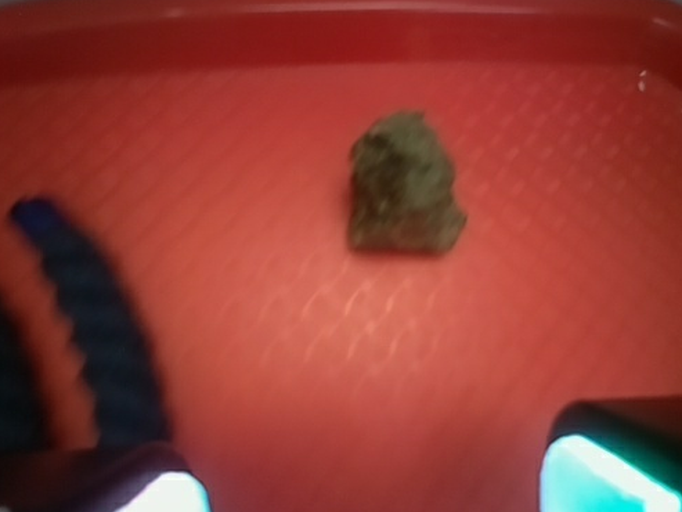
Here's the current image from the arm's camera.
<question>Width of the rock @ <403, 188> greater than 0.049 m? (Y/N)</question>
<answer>N.</answer>
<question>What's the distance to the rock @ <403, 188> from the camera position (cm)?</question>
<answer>10.6 cm.</answer>
